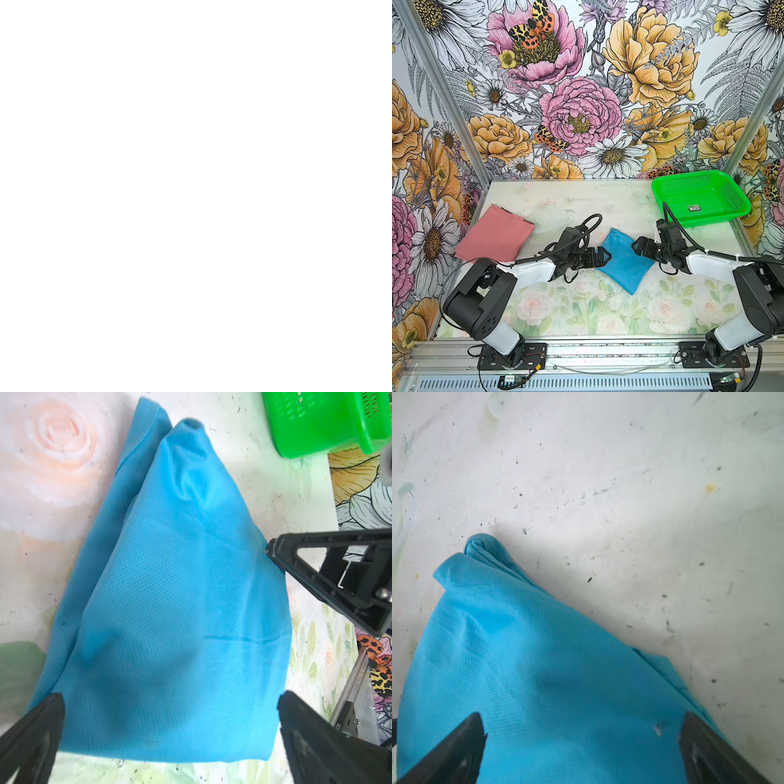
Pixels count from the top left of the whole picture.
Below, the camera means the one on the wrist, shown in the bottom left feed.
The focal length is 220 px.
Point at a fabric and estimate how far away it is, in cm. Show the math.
Location: (172, 595)
Edge pixels: (140, 761), (226, 470)
Size in the image = sqrt((226 - 140)**2 + (761 - 470)**2) = 303 px
Actual size ~ 18.0 cm
Distance from the camera = focal length * actual size / size in the image = 220 * 18.0 / 303 = 13.1 cm
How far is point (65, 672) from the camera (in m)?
0.11
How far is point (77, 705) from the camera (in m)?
0.11
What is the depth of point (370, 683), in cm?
56.0
